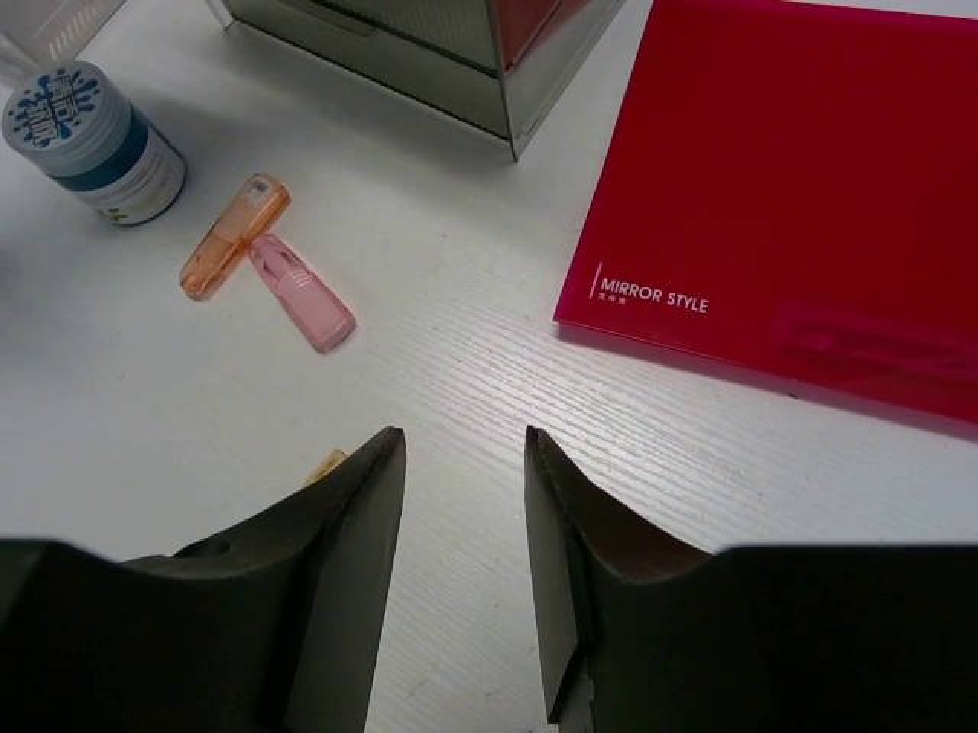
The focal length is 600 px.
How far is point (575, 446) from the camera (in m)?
0.29
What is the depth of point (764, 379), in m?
0.29
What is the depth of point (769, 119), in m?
0.33
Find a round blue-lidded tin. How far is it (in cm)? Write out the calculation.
Pixel: (69, 121)
Endpoints: (62, 186), (129, 102)
Span in pixels = √((129 - 62)² + (186 - 102)²) = 107 px
True span ≈ 6.0 cm
Depth = focal length × true span / span in pixels = 600 × 6.0 / 107 = 33.6 cm
